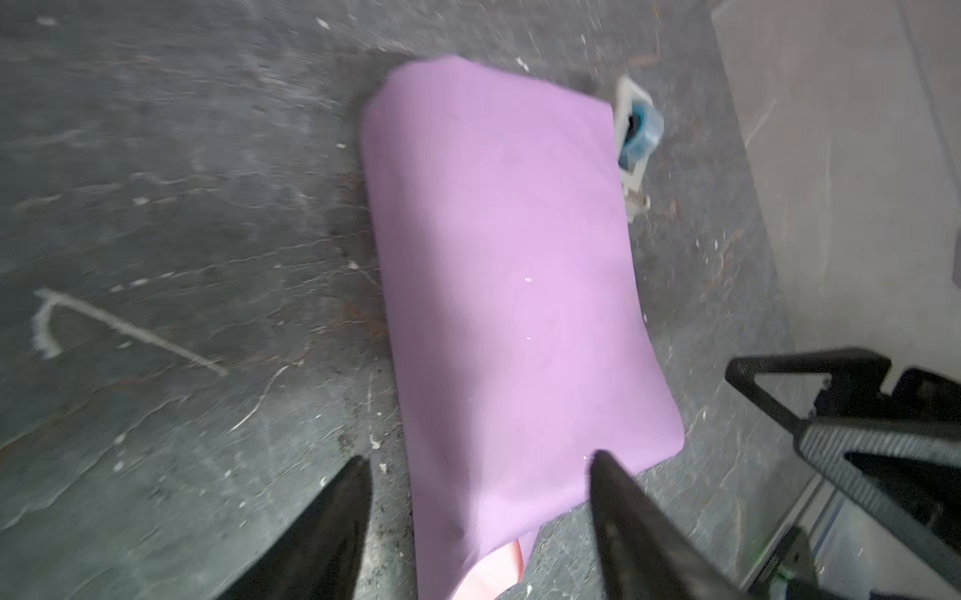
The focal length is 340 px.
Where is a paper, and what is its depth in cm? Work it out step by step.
Position in the image: (519, 260)
Endpoints: (493, 69), (552, 519)
Size in pixels = √((552 − 493)² + (519 − 69)²) = 454 px
Physical size ≈ 19.1 cm
Depth = focal length × physical size ÷ size in pixels = 340 × 19.1 ÷ 454 = 14.3 cm
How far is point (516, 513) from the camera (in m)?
0.131
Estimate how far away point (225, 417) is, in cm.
15.3
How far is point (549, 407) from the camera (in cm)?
14.9
